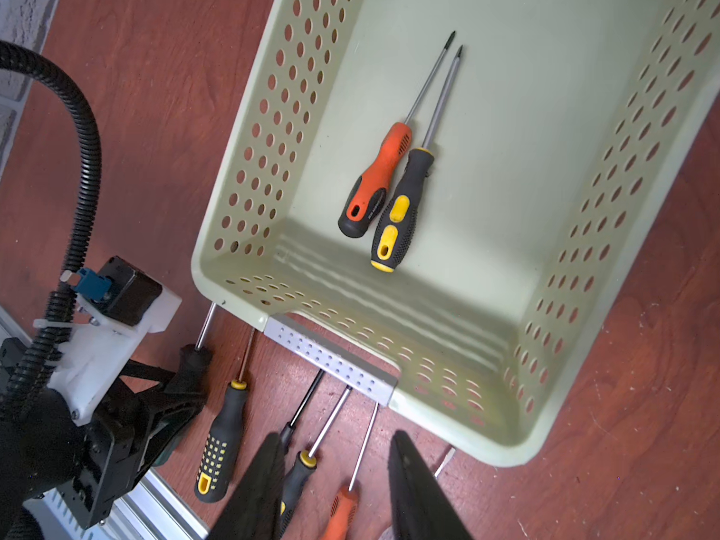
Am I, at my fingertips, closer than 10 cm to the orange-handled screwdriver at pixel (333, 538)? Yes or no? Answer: no
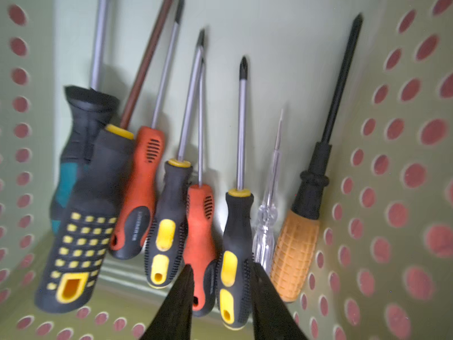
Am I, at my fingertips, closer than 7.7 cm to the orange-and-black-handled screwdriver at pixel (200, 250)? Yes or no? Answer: yes
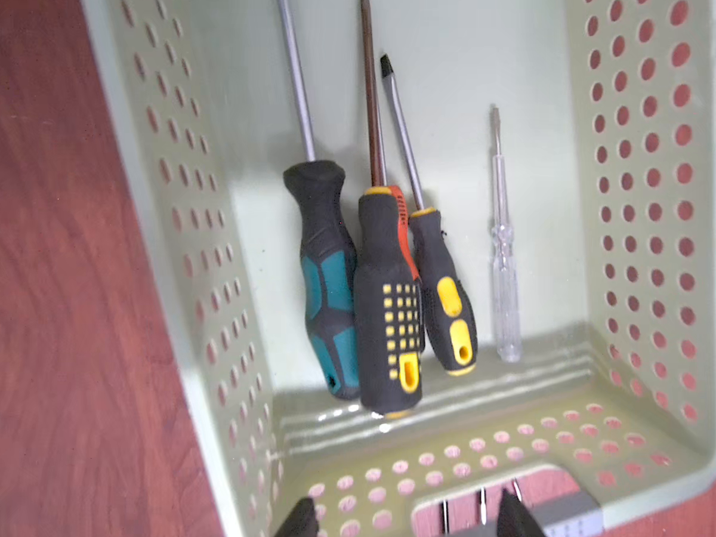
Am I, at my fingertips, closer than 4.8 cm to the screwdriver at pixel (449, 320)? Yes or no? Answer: no
